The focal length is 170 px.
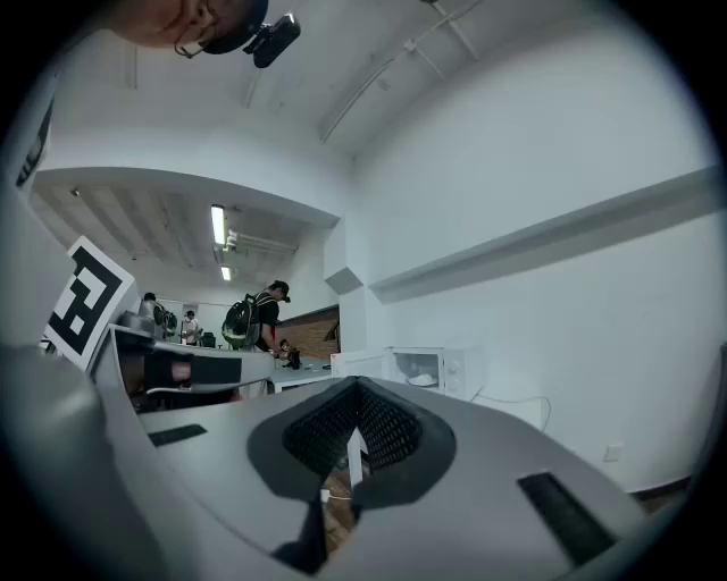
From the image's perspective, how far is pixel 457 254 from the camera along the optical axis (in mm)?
840

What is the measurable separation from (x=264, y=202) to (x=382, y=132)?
1.364 metres

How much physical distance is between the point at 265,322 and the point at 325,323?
0.805 m

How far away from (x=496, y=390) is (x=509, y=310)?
426 mm

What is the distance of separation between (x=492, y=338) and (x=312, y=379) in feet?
4.267

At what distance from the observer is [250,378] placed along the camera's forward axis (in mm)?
115

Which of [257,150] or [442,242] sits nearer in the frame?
[442,242]

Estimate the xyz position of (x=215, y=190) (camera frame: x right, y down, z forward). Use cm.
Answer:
(-112.4, -75.9, 95.0)

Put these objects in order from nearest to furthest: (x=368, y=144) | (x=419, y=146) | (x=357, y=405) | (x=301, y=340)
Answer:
(x=357, y=405) < (x=419, y=146) < (x=368, y=144) < (x=301, y=340)

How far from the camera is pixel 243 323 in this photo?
1315 mm

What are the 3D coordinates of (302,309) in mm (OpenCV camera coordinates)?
(-937, 298, 2557)

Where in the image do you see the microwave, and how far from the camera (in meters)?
(429, 367), 0.976 meters

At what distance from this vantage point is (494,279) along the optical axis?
777 mm

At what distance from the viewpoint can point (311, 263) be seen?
2.471 metres

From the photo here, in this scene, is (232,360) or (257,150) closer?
(232,360)

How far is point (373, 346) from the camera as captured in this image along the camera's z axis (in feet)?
4.140

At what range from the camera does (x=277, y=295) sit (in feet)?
5.563

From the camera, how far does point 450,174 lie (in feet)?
2.743
